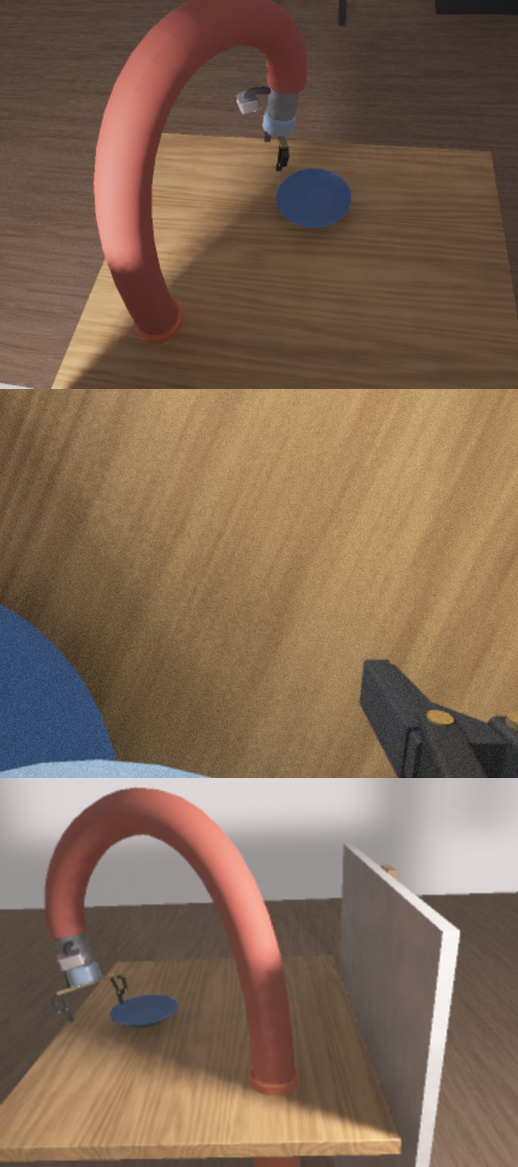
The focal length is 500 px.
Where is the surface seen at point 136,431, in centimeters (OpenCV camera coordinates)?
(-4.7, -5.8, 18.8)

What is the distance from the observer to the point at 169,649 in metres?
0.192

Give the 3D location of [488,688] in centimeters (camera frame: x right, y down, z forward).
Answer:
(7.8, 3.6, 18.8)

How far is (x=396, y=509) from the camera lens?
0.186m

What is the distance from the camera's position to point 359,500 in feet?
0.610

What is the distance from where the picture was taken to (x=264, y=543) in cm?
18.8

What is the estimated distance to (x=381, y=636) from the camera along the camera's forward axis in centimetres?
18.8

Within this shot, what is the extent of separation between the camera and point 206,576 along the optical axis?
0.190 metres

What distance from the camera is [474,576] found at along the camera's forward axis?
0.610ft

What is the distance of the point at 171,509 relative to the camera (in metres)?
0.189

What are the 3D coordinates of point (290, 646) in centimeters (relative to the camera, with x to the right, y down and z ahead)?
(1.1, 2.3, 19.0)

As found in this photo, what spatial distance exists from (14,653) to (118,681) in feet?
0.134

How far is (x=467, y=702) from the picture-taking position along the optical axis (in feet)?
0.618
